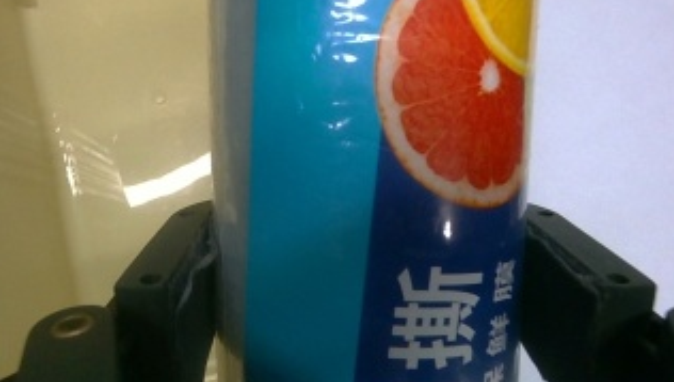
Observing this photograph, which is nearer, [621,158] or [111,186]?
[111,186]

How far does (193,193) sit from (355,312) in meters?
0.240

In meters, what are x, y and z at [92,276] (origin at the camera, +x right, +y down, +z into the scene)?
(-0.150, 0.053, 0.274)

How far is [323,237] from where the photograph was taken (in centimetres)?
7.1

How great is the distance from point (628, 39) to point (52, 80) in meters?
0.419

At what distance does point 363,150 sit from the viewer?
6.8 centimetres

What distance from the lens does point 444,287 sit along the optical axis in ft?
0.235

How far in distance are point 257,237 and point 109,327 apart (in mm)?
25

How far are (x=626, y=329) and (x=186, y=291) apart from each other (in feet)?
0.227

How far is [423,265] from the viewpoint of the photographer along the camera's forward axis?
0.232 feet

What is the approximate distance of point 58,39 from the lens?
0.913 ft

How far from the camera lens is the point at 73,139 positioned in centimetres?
27.7

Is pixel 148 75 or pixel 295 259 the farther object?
pixel 148 75

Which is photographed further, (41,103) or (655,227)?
(655,227)

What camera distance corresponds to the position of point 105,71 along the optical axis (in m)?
0.284

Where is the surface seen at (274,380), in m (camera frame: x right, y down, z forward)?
(-0.010, 0.031, 0.074)

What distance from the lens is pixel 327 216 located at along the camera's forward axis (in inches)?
2.77
